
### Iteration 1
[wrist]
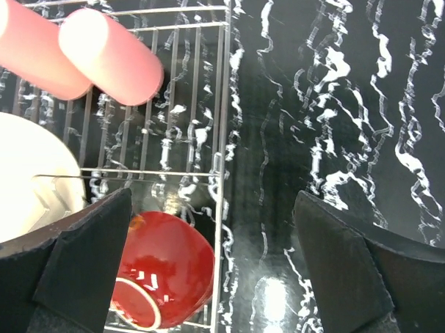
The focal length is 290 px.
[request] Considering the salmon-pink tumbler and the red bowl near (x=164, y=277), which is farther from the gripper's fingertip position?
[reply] The salmon-pink tumbler

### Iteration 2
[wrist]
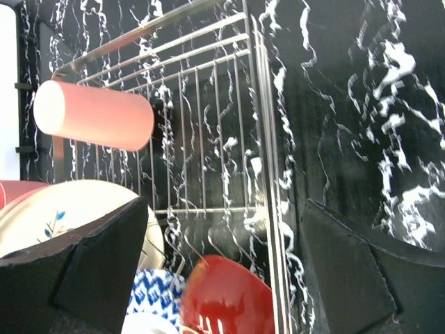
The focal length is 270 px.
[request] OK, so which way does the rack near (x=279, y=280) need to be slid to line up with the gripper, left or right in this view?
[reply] Left
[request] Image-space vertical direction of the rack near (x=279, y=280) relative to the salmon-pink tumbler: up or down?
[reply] Down
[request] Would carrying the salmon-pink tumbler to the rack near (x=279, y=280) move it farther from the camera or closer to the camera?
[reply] Closer

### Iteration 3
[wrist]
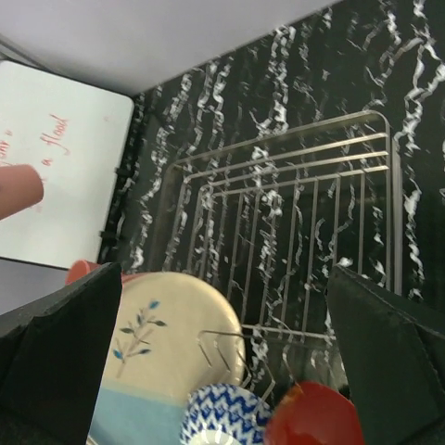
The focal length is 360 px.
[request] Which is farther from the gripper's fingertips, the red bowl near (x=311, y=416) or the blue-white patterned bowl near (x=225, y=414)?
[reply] The blue-white patterned bowl
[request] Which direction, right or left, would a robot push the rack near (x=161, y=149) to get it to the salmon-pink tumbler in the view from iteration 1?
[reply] Left
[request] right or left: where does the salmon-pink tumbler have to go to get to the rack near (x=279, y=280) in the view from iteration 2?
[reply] Right
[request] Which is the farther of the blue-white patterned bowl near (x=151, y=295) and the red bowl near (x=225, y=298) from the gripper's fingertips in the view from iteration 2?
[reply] The blue-white patterned bowl
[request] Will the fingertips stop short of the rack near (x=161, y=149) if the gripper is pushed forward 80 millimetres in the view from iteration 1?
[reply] Yes
